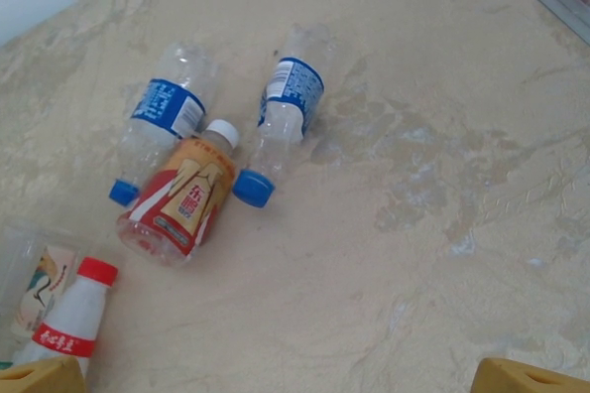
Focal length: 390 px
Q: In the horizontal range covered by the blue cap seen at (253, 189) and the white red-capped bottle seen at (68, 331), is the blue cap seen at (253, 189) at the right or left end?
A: right
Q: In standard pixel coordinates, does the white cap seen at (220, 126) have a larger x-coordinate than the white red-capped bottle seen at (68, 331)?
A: yes
